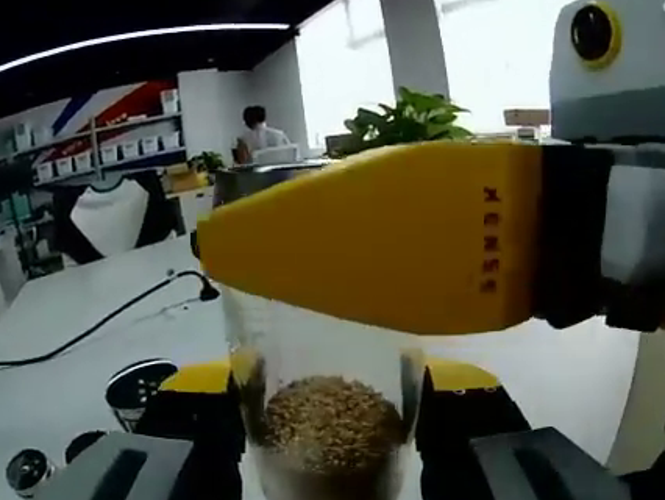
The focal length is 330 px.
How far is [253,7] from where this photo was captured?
3061 millimetres

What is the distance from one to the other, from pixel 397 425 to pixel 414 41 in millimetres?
3054

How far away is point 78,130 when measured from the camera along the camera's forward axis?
3.634m

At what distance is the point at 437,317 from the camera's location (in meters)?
0.043

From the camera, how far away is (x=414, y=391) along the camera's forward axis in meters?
0.084

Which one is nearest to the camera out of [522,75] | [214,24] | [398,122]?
[398,122]

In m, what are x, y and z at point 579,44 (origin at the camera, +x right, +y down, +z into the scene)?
(0.094, -0.074, 0.078)

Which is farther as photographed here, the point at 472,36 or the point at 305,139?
the point at 305,139

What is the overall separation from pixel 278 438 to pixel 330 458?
0.049ft

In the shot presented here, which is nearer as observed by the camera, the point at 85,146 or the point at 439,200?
the point at 439,200

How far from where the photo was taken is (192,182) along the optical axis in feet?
9.034

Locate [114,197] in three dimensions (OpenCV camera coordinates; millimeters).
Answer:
(-800, -173, 1004)

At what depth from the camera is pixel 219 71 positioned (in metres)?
4.631

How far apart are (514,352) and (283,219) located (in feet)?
1.167

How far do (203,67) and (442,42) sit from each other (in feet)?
13.011

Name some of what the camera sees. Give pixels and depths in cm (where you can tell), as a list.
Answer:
- white table (56,361)
- black cable (88,332)
- clear glass seasoning bottle (325,447)
- plant (408,119): 85.2 cm

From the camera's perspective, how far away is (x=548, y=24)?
1.483 meters

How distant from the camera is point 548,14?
1446mm
